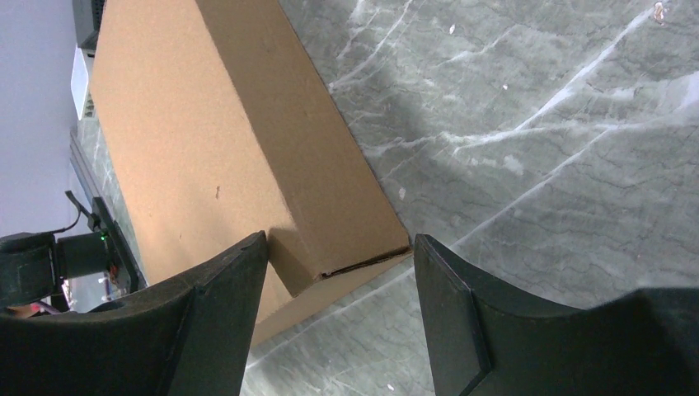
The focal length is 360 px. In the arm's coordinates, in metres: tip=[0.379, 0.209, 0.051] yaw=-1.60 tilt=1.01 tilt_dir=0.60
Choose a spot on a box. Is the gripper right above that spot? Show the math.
Box: at (239, 161)
Where the gripper would land: (342, 241)
Offset right in the image: about -0.040 m
Offset up in the image: about 0.033 m
Image right, in the arm's axes = (cos(yaw), sin(yaw)) = (cos(-1.60), sin(-1.60)) = (-0.029, -1.000)
Image up, in the arm's axes = (-sin(yaw), cos(yaw)) = (1.000, -0.029)
Move = offset right * image right + offset up * image up = -0.040 * (-0.029, -1.000) + 0.033 * (1.000, -0.029) = (0.034, 0.039) m
New position = tip + move = (0.379, 0.209) + (0.034, 0.039) = (0.413, 0.248) m
Distance to move = sqrt(0.034^2 + 0.039^2) = 0.052 m
Lined up (within 0.02 m)? 0.052 >= 0.02, so no
